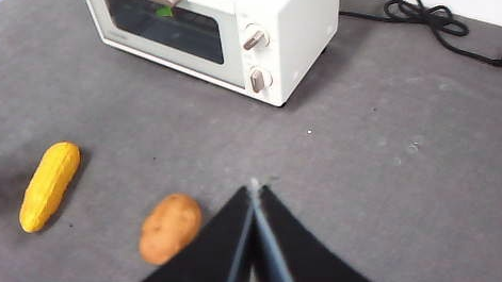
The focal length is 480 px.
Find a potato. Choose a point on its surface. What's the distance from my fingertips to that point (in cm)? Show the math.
Where the fingertips would meet: at (255, 197), depth ≈ 13.4 cm
Potato: at (169, 226), depth ≈ 55.9 cm
Ahead = object depth − fingertip depth = 55.9 − 13.4 = 42.5 cm
Right of the fingertips ≈ -10.0 cm
Down from the fingertips ≈ 11.5 cm
Distance = √(ahead² + right² + down²) = √(42.5² + (-10.0)² + 11.5²) = 45.1 cm
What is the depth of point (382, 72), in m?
0.787
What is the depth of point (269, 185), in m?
0.652
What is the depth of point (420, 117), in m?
0.717
